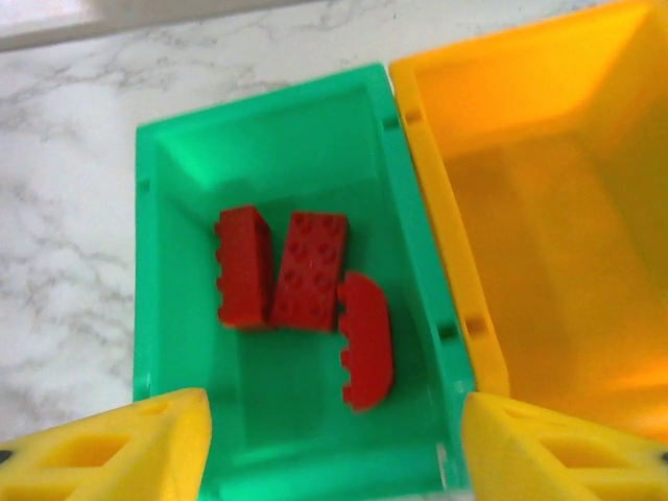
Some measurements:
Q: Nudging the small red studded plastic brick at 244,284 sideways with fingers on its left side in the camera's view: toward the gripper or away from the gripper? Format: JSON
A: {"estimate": "toward the gripper"}
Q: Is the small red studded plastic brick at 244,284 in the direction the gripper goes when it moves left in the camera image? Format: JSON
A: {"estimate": "yes"}
